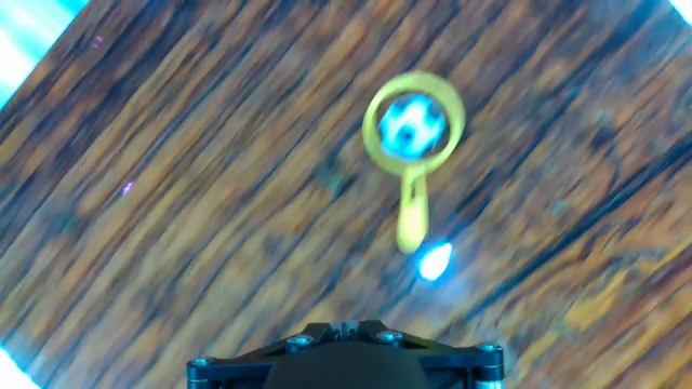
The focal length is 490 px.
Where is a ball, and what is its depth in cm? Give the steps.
Pixel: (414, 122)
Endpoints: (397, 156), (427, 97)
Size in the image = sqrt((427 - 397)^2 + (156 - 97)^2) = 66 px
Physical size ≈ 4.1 cm
Depth = focal length * physical size / size in the image = 490 * 4.1 / 66 = 30.4 cm
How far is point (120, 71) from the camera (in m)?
0.31
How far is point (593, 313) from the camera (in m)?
0.33
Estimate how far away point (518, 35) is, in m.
0.30
